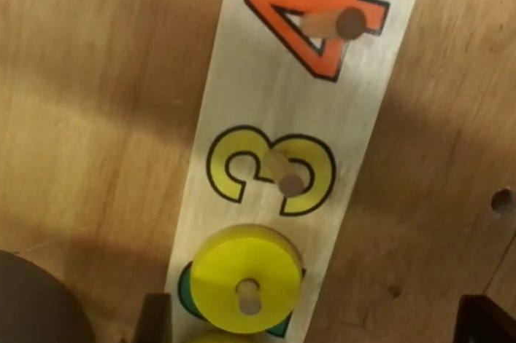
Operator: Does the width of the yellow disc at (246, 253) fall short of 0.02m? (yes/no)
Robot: no
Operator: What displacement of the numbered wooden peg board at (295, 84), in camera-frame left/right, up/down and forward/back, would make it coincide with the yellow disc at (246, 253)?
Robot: 0.015m left, 0.054m down, 0.008m forward
